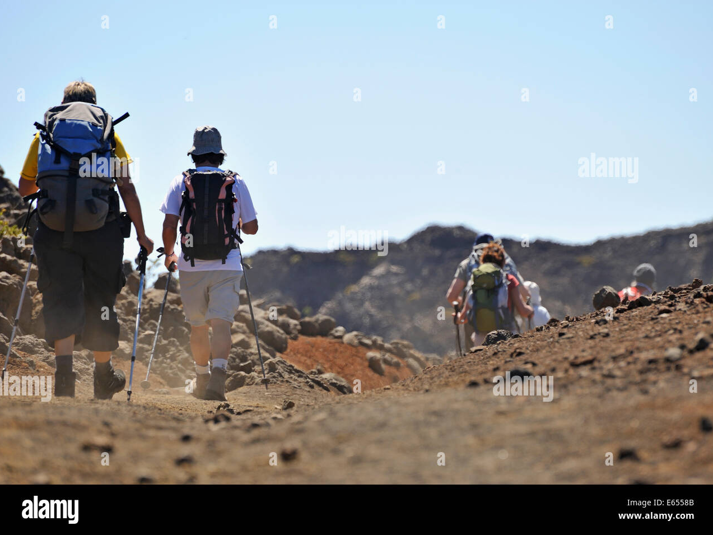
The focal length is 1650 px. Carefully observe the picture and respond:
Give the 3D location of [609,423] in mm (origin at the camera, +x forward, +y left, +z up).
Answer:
(6679, -1025, -634)

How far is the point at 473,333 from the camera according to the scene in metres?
18.4

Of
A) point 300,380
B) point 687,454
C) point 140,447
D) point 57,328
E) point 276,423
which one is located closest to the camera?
point 687,454

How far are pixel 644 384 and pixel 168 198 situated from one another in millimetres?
7207

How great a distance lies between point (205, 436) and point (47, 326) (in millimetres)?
4813

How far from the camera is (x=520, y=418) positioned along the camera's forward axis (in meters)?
7.03

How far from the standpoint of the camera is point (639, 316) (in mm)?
12553

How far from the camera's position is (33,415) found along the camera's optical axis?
7.82 m

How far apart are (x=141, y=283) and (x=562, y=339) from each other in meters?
4.25

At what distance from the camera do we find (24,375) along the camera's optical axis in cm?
1674

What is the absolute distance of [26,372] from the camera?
1692 cm

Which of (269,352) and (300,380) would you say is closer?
(300,380)

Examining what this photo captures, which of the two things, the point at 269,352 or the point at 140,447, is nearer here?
the point at 140,447

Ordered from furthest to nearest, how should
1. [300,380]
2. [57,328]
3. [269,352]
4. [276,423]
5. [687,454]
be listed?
[269,352] > [300,380] > [57,328] > [276,423] > [687,454]

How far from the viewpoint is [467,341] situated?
19.1 m

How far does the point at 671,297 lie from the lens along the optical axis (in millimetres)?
14177

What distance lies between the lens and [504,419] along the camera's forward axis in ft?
23.1

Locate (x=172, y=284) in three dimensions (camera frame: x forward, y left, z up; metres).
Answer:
(30.55, 3.41, -0.31)

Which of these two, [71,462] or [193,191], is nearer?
[71,462]

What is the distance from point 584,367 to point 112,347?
497 cm

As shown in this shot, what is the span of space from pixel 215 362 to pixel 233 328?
14039mm

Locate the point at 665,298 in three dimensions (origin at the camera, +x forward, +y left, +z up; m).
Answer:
(14.17, -2.66, -0.27)

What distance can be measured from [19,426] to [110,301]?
586 centimetres
